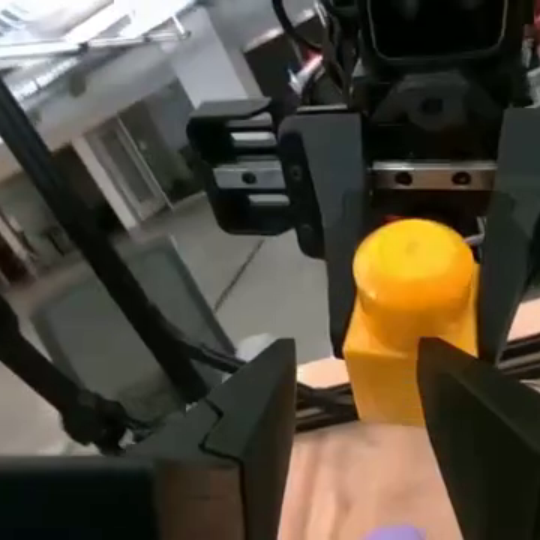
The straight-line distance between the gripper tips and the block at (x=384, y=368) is 9 millimetres.
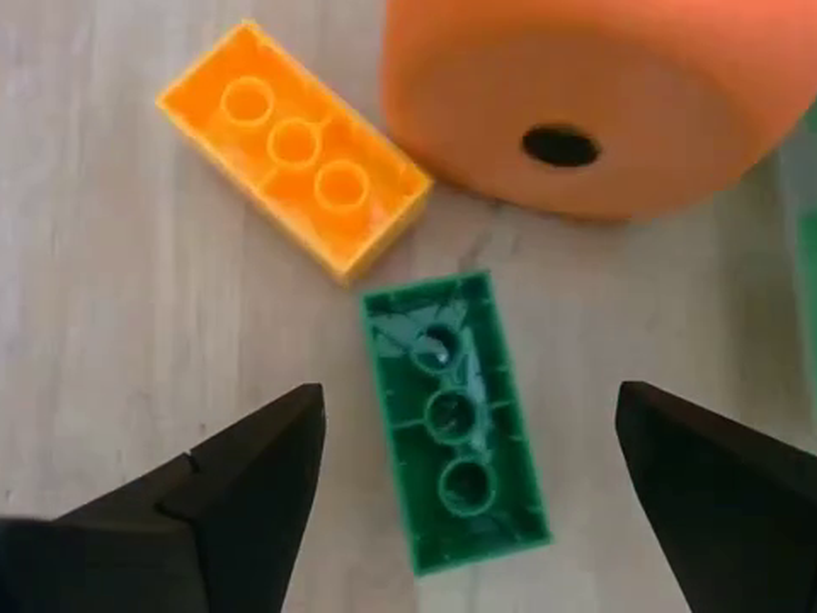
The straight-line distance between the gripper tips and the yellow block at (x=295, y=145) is 77 millimetres.
